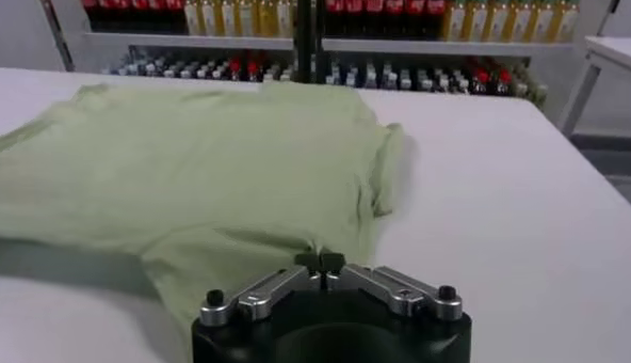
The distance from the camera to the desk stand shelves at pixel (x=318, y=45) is 1.3 m.
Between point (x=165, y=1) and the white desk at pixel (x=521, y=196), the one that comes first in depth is the white desk at pixel (x=521, y=196).
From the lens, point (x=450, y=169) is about 0.5 m away.
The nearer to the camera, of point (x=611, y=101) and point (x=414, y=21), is point (x=414, y=21).
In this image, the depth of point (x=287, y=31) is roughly 1.3 m.
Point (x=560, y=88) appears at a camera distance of 1.4 m.
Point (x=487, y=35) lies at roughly 1.3 m from the camera.
